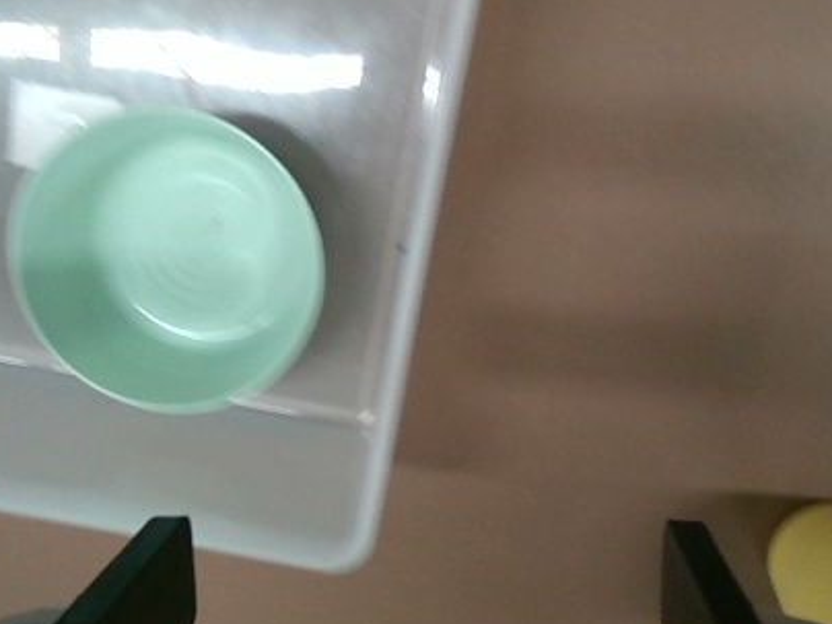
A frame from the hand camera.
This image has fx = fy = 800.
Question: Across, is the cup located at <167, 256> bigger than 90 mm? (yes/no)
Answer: yes

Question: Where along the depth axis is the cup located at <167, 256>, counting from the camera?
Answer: 35.3 cm

